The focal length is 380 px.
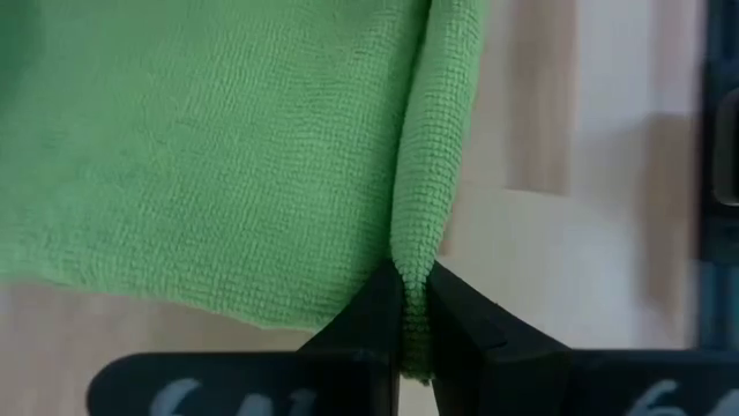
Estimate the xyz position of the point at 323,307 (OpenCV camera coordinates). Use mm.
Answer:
(-14, 27, 107)

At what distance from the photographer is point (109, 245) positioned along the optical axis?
112 millimetres

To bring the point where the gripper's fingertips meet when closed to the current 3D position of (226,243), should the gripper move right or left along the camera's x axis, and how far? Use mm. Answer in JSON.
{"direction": "left", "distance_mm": 54}

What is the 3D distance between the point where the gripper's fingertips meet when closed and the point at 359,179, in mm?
33

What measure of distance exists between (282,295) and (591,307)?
0.369 ft

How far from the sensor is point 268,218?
113mm

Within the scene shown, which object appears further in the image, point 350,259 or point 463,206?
point 463,206

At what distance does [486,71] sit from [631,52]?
0.199 feet

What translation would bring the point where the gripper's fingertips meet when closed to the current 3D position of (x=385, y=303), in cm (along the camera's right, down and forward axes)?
(-0.8, -0.1, -3.3)

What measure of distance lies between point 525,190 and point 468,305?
77mm

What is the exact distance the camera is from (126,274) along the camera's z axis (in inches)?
4.34

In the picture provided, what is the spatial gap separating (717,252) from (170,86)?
0.212 metres

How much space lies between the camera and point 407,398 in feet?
0.423

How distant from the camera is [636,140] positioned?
144 mm

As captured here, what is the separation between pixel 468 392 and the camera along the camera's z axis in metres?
0.064

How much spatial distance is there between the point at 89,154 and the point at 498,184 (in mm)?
140

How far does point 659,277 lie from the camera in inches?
5.60

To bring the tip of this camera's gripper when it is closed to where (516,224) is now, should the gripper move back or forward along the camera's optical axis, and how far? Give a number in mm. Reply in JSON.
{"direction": "forward", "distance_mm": 27}

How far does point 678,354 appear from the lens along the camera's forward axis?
0.035m

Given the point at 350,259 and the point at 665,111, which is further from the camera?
the point at 665,111

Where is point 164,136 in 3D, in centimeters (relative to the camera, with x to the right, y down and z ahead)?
(-6.8, -2.5, 12.1)

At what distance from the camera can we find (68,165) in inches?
4.75

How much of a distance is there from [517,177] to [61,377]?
0.543 feet

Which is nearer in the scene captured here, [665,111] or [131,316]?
[131,316]

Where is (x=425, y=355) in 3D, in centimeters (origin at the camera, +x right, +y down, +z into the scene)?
(1.2, 3.4, 8.8)
